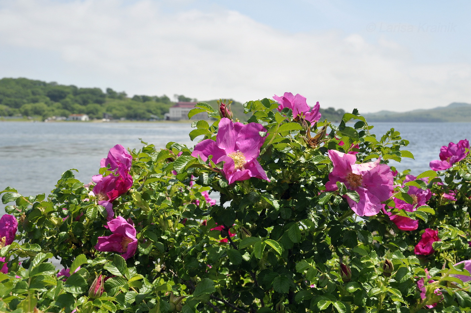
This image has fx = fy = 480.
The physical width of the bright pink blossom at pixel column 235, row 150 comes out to 8 cm.
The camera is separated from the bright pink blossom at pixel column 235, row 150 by 50 cm.
